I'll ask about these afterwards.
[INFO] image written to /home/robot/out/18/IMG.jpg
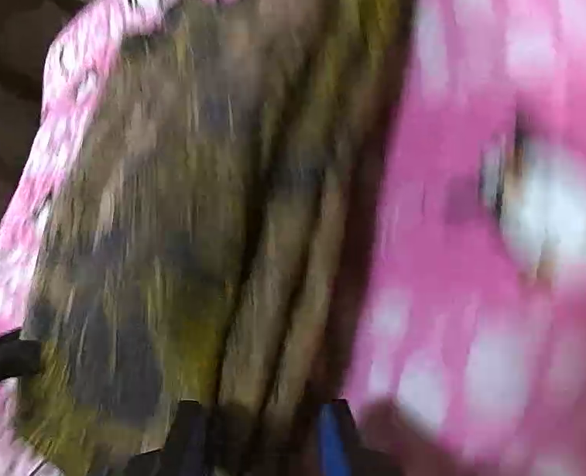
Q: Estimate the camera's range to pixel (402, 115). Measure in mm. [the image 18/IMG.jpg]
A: 148 mm
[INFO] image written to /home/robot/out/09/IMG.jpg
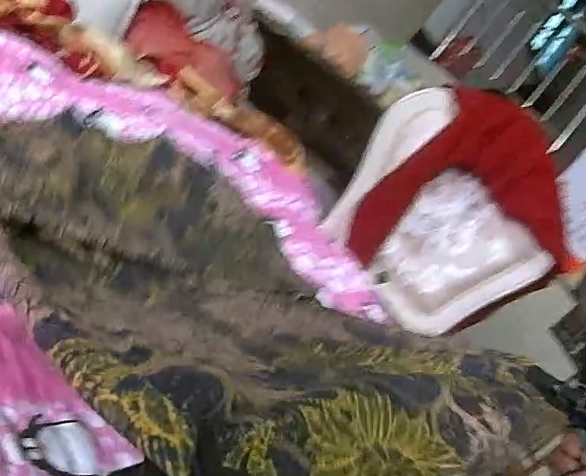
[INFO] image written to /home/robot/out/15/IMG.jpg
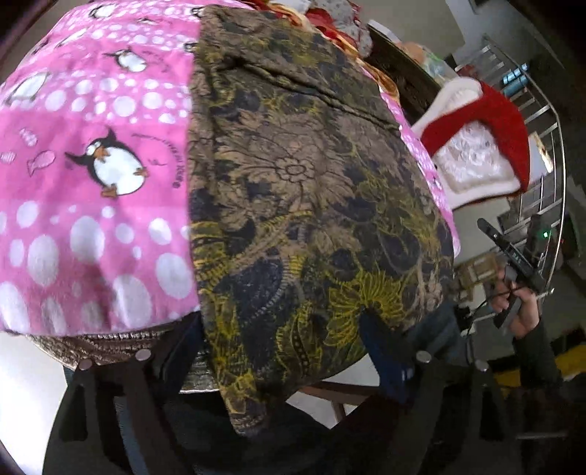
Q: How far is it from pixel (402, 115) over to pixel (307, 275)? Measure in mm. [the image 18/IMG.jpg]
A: 60 mm
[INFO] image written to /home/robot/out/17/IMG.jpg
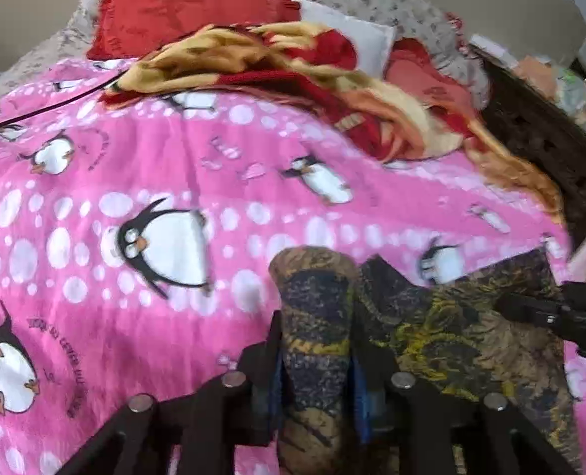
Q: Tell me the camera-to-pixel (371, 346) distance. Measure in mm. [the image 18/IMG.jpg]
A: 129 mm
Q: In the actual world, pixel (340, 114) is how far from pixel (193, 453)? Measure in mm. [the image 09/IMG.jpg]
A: 1567 mm
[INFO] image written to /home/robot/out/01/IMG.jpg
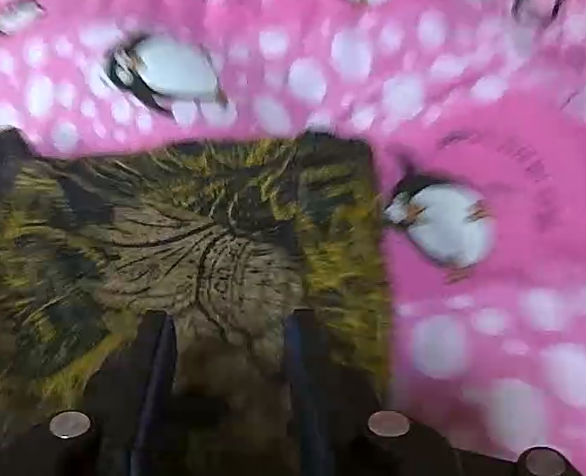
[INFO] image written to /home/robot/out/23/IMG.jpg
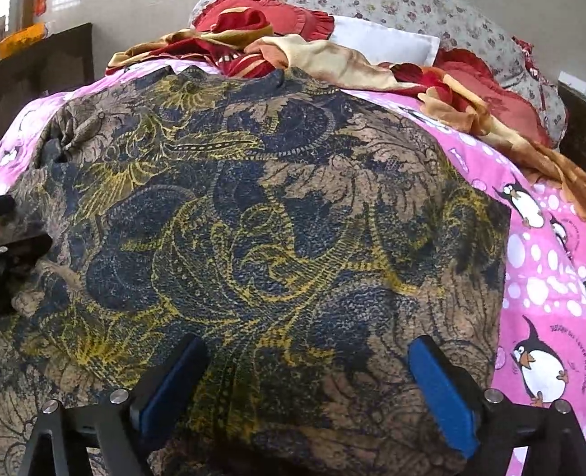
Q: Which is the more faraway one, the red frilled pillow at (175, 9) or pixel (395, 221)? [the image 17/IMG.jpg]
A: the red frilled pillow at (175, 9)
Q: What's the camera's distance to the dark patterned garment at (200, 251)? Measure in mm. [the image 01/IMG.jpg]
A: 164 mm
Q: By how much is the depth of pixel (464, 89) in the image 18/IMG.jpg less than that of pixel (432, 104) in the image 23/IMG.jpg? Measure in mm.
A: 138 mm
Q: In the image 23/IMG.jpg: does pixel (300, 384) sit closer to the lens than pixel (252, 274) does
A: yes
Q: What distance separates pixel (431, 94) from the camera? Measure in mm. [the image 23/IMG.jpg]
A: 292 mm
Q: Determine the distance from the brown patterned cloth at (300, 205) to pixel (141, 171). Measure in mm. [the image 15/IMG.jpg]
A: 108 mm
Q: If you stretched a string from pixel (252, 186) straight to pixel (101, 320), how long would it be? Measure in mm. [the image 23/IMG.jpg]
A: 102 mm
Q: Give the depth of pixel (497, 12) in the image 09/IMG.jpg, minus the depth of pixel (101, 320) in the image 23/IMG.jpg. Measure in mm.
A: 2567 mm
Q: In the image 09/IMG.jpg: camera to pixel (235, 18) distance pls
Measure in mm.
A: 1442 mm
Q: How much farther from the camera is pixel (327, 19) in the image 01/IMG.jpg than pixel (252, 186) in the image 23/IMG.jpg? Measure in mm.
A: 85 mm
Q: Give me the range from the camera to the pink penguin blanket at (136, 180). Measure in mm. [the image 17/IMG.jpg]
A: 158 mm
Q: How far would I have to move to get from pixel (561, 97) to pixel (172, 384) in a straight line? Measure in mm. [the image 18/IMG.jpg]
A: 146 mm
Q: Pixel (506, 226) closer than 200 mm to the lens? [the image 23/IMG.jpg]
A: yes
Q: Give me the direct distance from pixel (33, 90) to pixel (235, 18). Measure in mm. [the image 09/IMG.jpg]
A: 1112 mm
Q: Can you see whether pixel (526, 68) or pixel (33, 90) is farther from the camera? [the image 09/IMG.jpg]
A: pixel (526, 68)
